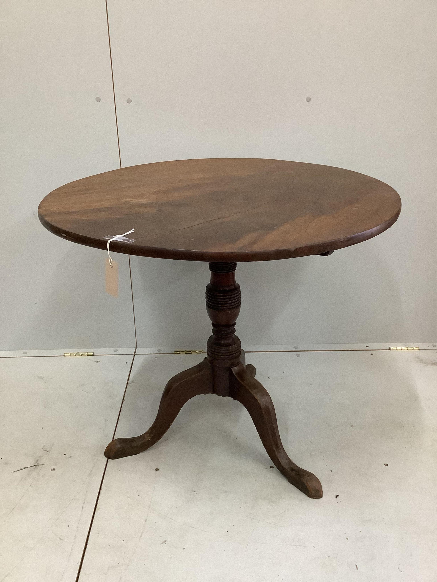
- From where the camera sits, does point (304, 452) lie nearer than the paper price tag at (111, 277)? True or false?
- False
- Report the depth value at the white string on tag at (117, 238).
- 149 centimeters
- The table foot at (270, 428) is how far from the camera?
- 193 centimeters
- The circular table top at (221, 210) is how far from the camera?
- 166 centimeters
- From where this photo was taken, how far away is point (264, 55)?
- 222 centimeters
